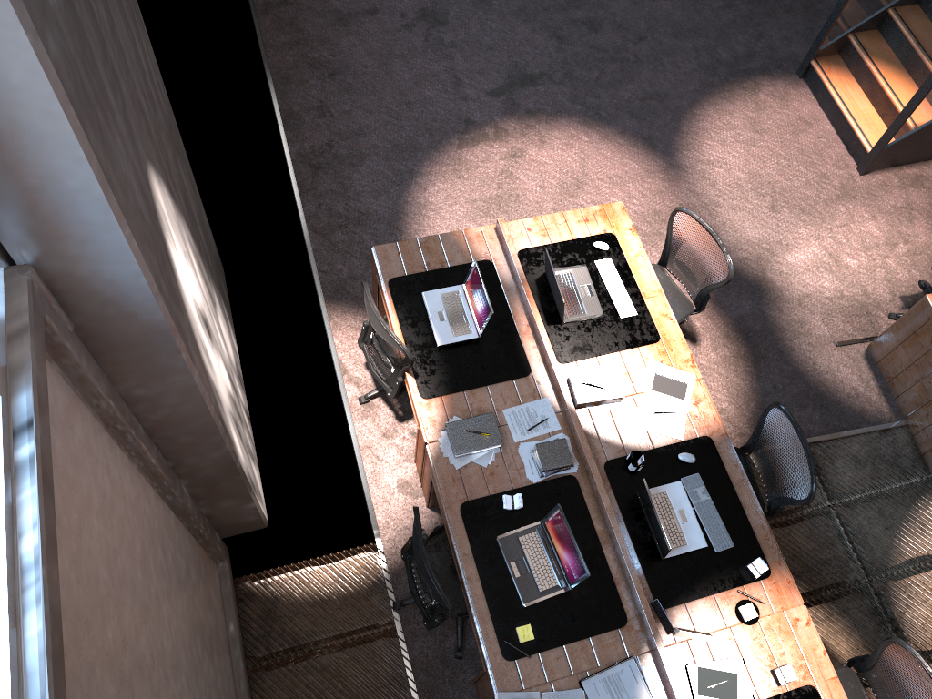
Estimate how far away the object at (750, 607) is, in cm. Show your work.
Edges: (745, 591), (745, 624)
Real span ≈ 17.2 cm
Apparent span = 624 − 591 = 33 px
Focal length ≈ 810 px
Depth = focal length × real span / apparent span = 810 × 17.2 / 33 = 422.2 cm
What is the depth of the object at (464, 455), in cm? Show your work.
Edges: (438, 441), (501, 441)
Real span ≈ 35.3 cm
Apparent span = 501 − 438 = 63 px
Depth = focal length × real span / apparent span = 810 × 35.3 / 63 = 453.9 cm
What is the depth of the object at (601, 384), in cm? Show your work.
Edges: (568, 386), (627, 386)
Real span ≈ 35.0 cm
Apparent span = 627 − 568 = 59 px
Depth = focal length × real span / apparent span = 810 × 35.0 / 59 = 480.5 cm
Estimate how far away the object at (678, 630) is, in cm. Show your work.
Edges: (653, 600), (710, 636)
Real span ≈ 34.6 cm
Apparent span = √((710 − 653)² + (636 − 600)²) = 67 px
Depth = focal length × real span / apparent span = 810 × 34.6 / 67 = 418.3 cm
